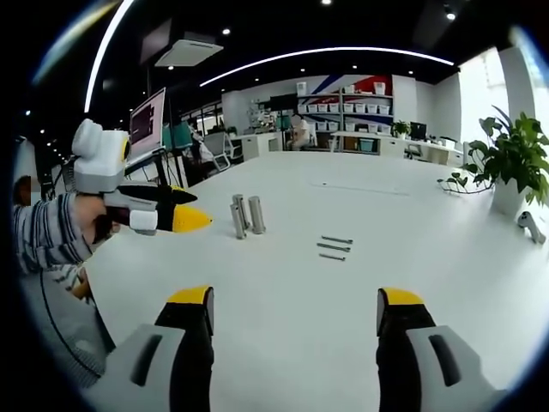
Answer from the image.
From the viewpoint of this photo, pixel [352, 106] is 417.1 cm away.
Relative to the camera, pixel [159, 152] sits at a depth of 50.3 cm.
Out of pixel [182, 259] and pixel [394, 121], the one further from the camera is pixel [394, 121].
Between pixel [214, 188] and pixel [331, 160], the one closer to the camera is pixel [214, 188].
